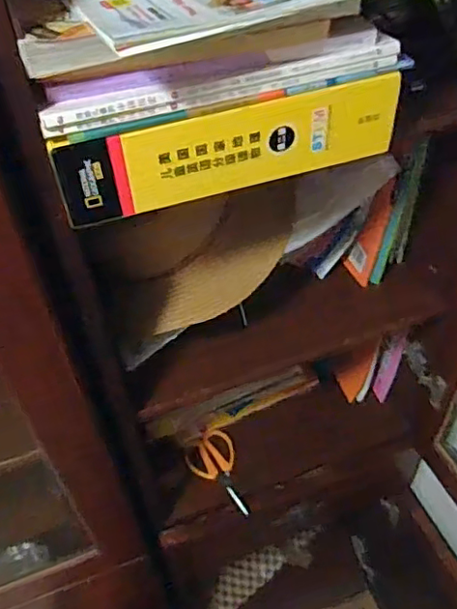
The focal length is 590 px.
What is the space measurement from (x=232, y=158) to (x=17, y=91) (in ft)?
0.514

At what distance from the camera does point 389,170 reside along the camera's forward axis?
2.090 ft

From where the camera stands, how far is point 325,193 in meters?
0.650

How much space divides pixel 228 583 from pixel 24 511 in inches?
23.57

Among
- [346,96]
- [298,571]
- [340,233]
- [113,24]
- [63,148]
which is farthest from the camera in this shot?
[298,571]

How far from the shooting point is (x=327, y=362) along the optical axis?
3.319 feet

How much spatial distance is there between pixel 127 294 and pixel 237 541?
38.70 inches

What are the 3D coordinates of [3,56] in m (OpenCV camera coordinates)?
(-0.136, -0.150, 0.360)

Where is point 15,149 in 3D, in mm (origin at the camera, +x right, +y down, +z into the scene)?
(-142, -103, 394)

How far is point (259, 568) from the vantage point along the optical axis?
1423 mm

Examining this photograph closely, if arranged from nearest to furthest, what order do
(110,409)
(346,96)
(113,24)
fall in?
(113,24)
(346,96)
(110,409)

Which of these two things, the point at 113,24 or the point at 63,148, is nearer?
the point at 113,24

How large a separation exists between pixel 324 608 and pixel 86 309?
1.234 m

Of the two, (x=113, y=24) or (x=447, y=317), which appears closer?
(x=113, y=24)

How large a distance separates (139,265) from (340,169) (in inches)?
9.48

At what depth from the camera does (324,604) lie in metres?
1.439

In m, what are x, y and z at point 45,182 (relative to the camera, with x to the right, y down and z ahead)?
(-0.132, -0.088, 0.426)

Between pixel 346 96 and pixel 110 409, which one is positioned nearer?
pixel 346 96

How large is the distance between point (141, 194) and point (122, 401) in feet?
0.891

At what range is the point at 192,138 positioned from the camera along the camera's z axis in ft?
1.406

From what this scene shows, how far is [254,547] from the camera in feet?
4.701

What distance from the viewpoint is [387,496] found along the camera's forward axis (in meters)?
1.109

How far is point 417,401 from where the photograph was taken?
0.889 meters
